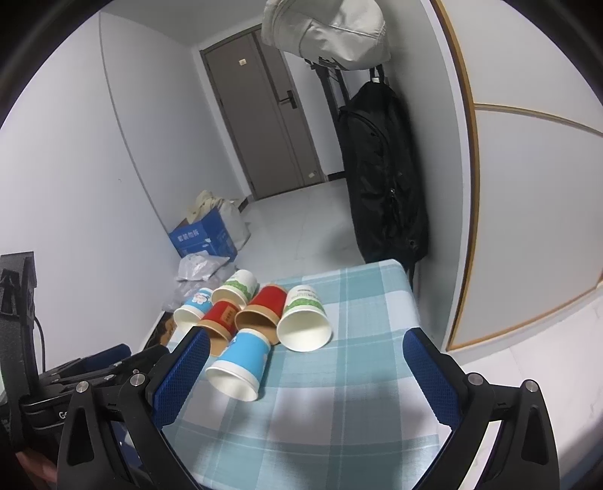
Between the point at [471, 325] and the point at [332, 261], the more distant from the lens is the point at [332, 261].
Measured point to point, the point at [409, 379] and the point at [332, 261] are 974 millimetres apart.
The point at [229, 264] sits 1294 millimetres from the camera.
